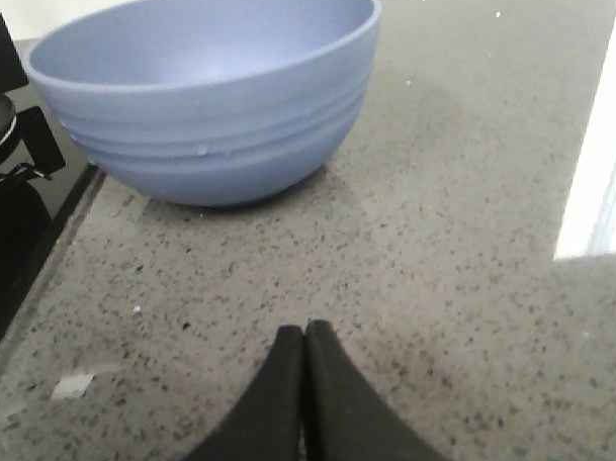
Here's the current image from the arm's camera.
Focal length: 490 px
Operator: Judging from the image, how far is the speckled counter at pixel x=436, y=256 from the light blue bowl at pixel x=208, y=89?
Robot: Close to 104 millimeters.
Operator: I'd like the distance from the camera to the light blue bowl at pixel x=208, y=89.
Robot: It's roughly 156 millimeters from the lens.
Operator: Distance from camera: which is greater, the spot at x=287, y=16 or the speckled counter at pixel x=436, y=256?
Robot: It would be the spot at x=287, y=16.
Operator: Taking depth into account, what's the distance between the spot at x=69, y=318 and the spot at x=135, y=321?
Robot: ~26 millimeters
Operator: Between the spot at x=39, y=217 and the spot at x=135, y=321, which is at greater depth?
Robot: That would be the spot at x=39, y=217.
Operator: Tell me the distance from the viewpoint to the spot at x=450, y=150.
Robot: About 254 millimeters.
